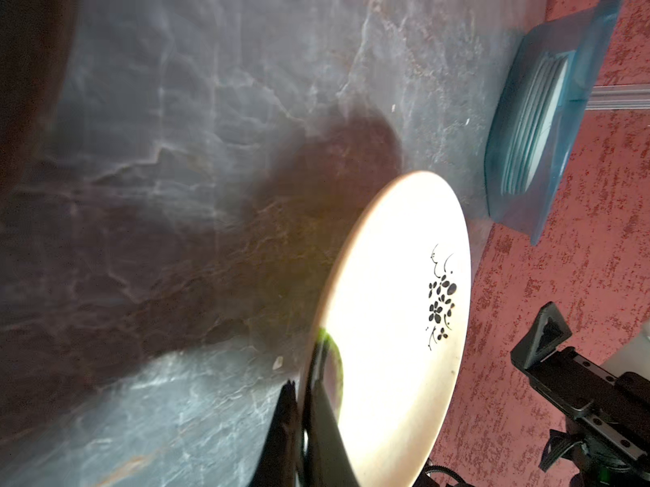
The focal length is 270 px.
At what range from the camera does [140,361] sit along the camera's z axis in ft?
0.261

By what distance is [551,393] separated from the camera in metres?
0.311

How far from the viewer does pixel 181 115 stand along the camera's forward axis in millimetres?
72

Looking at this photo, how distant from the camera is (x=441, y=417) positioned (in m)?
0.188

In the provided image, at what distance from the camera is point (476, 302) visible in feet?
2.398

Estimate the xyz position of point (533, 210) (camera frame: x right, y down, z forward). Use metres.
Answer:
(0.299, -0.045, 0.424)

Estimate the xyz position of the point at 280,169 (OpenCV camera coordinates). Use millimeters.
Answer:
(-18, -27, 106)

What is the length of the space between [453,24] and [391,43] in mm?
94

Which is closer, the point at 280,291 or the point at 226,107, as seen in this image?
the point at 226,107

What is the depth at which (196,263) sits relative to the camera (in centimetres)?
8.7

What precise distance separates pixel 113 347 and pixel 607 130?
924 mm

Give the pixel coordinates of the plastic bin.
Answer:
[539,169]

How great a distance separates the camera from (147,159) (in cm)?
6.8

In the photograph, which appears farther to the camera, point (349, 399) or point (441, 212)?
point (441, 212)

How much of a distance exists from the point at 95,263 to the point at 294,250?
7.5 cm

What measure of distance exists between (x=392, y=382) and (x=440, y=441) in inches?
28.94

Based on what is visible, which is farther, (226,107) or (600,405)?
(600,405)

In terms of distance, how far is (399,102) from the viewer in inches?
6.64
